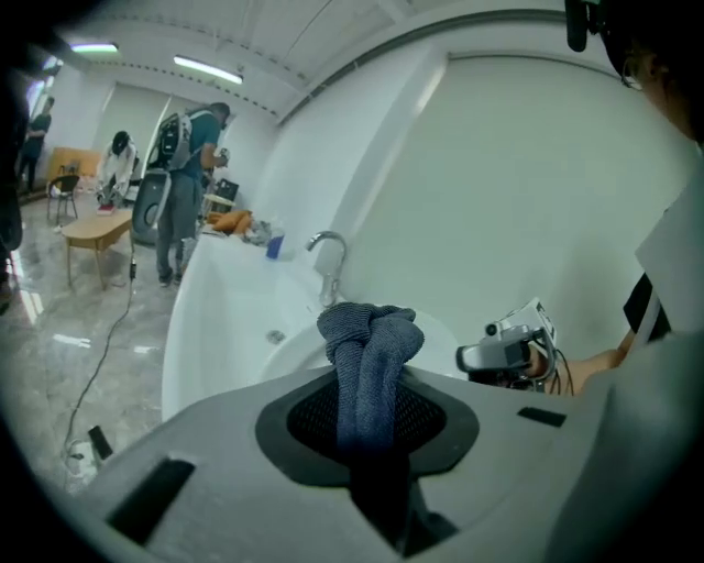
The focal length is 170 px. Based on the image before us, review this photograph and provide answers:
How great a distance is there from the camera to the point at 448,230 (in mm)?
565

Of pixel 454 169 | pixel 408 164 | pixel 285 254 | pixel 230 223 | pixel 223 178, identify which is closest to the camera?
pixel 454 169

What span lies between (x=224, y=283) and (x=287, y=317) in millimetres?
303

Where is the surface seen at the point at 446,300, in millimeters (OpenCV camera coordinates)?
(310, 67, 540)

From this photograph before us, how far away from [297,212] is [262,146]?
12.465ft

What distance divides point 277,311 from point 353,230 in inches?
21.71

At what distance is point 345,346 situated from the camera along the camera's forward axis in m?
0.09

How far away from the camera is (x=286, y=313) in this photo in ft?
2.07

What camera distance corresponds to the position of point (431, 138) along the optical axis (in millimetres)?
634

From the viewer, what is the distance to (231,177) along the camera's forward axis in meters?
2.92

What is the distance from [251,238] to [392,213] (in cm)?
121.9

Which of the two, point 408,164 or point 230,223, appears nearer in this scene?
point 408,164

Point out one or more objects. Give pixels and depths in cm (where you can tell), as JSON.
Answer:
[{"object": "plate", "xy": [295, 346]}, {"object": "cloth", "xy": [371, 351], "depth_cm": 8.5}]

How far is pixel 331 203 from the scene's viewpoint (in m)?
0.79

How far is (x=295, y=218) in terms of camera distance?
107.1 centimetres

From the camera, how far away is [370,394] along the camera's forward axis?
76 mm

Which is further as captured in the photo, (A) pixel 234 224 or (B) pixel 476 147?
(A) pixel 234 224

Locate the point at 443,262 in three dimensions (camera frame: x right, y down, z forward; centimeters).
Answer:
(31.4, -7.1, 56.5)
